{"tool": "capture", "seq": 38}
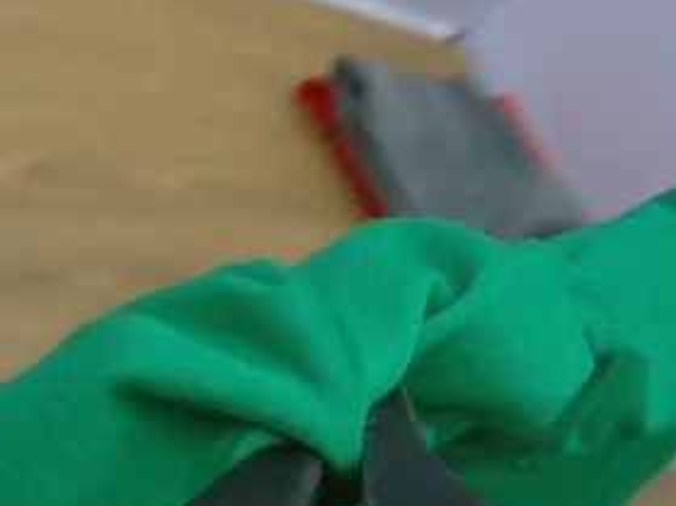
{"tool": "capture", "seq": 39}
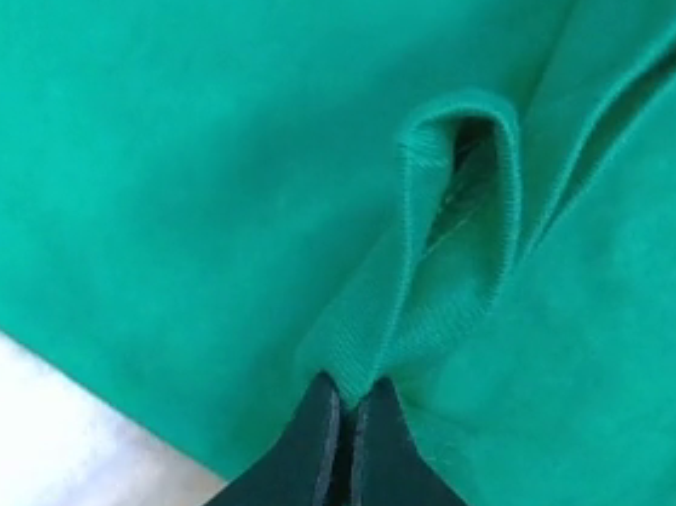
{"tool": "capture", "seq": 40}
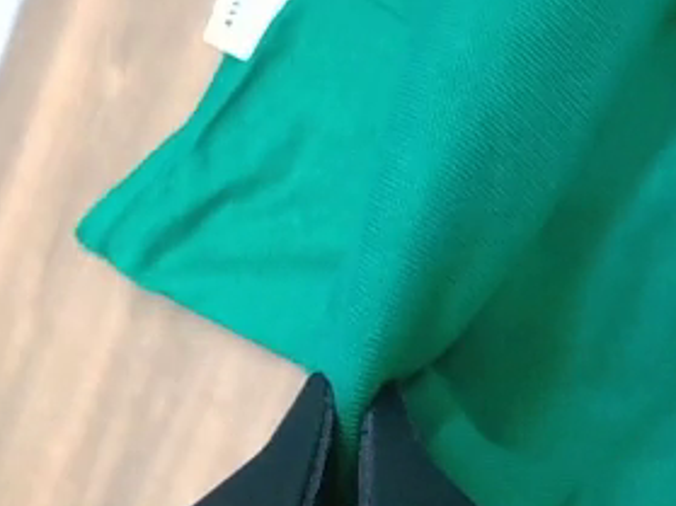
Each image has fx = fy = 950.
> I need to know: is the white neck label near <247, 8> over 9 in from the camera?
yes
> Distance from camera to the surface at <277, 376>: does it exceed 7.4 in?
yes
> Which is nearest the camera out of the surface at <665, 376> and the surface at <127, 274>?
surface at <665, 376>
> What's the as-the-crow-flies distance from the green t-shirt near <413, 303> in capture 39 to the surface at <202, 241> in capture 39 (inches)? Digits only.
2.3
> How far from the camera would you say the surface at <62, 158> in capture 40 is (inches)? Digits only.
14.5
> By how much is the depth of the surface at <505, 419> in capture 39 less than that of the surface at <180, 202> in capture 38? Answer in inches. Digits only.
17.3
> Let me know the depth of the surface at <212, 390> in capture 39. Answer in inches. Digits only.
7.5
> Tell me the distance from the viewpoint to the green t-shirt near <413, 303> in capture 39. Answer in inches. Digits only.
5.7
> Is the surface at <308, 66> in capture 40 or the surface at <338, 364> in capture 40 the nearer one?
surface at <338, 364> in capture 40
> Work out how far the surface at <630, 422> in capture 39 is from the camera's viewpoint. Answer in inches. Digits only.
7.5
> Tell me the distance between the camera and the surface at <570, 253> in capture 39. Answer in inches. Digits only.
7.5
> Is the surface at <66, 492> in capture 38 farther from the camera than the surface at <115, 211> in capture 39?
no
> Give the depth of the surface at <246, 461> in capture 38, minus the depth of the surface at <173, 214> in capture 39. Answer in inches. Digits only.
-3.1
